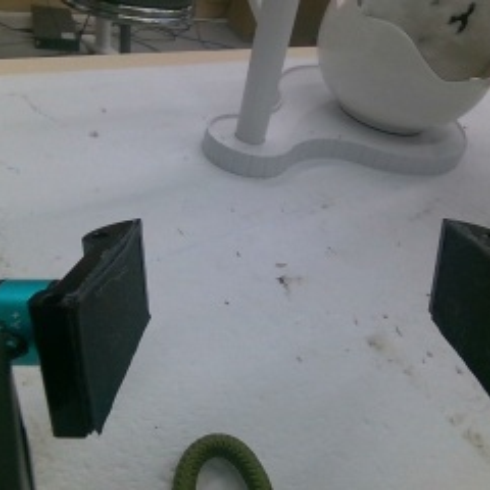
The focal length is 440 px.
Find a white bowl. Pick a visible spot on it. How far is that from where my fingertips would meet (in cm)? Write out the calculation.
Where the fingertips would meet: pixel (289, 274), depth ≈ 11.4 cm
White bowl: pixel (384, 84), depth ≈ 30.3 cm
Forward = object depth - fingertip depth = 30.3 - 11.4 = 18.9 cm
Right of the fingertips ≈ 8.2 cm
Down from the fingertips ≈ -11.7 cm
Distance = √(forward² + right² + down²) = √(18.9² + 8.2² + (-11.7)²) = 23.7 cm
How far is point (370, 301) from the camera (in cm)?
22.0
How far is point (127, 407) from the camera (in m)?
0.154
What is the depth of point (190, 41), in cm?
237.8
